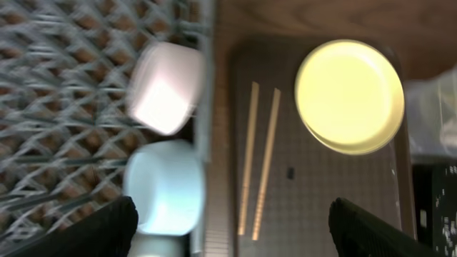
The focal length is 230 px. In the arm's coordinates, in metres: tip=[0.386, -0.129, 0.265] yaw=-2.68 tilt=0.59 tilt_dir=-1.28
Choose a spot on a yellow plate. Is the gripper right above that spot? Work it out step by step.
Yellow plate: at (350, 100)
Where the gripper would land: (210, 172)
Error right in the picture ≈ 0.231 m
Error up in the picture ≈ 0.120 m
Picture right, in the arm's axes = (cos(yaw), sin(yaw)) = (cos(-2.68), sin(-2.68)) = (-0.895, -0.445)
Picture up, in the arm's axes = (-sin(yaw), cos(yaw)) = (0.445, -0.895)
Move = error right × picture right + error up × picture up = 0.231 × (-0.895, -0.445) + 0.120 × (0.445, -0.895) = (-0.153, -0.210) m
Target = tip + move = (0.386, -0.129) + (-0.153, -0.210) = (0.233, -0.339) m
Length of the move = √((-0.153)² + (-0.210)²) = 0.260 m
Lined up (within 0.02 m)? 0.260 ≥ 0.02, so no
